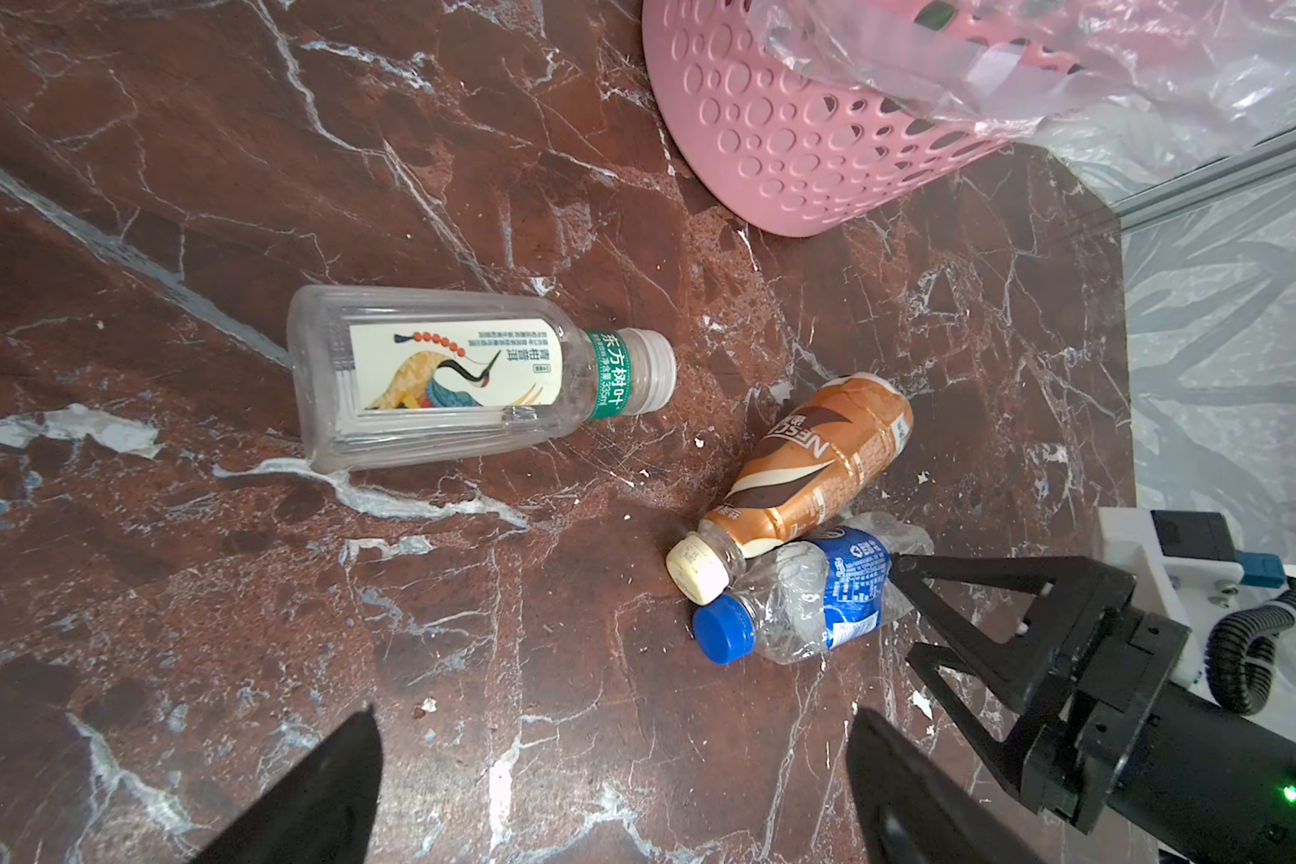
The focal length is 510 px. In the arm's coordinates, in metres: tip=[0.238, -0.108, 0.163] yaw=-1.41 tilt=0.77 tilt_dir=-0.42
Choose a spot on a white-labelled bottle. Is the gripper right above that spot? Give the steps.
White-labelled bottle: at (455, 376)
Where the gripper would land: (445, 626)
Error right in the picture ≈ -0.013 m
Error up in the picture ≈ 0.088 m
Picture right, in the arm's axes = (cos(yaw), sin(yaw)) = (cos(-1.41), sin(-1.41)) = (0.160, -0.987)
Picture up, in the arm's axes = (-sin(yaw), cos(yaw)) = (0.987, 0.160)
Move = error right × picture right + error up × picture up = -0.013 × (0.160, -0.987) + 0.088 × (0.987, 0.160) = (0.085, 0.027) m
New position = tip + move = (0.238, -0.108) + (0.085, 0.027) = (0.323, -0.081) m
Distance to move = √(0.085² + 0.027²) = 0.089 m
Lined up (within 0.02 m)? 0.089 ≥ 0.02, so no
